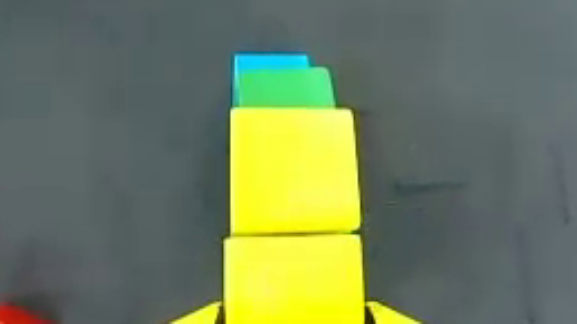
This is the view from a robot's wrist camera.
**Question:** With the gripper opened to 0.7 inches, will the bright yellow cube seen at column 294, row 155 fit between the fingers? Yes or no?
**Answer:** No.

